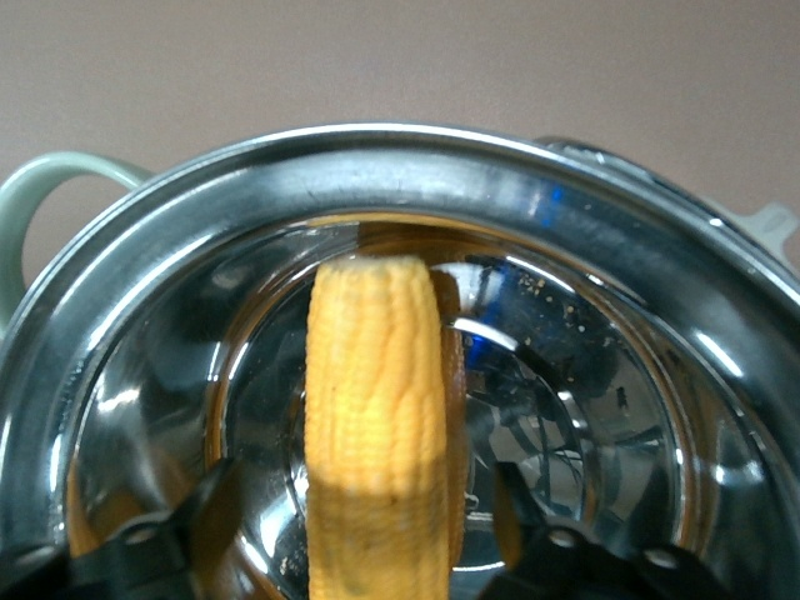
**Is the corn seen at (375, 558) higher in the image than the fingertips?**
no

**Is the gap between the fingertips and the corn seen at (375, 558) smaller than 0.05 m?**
yes

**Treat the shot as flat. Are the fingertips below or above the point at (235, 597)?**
above

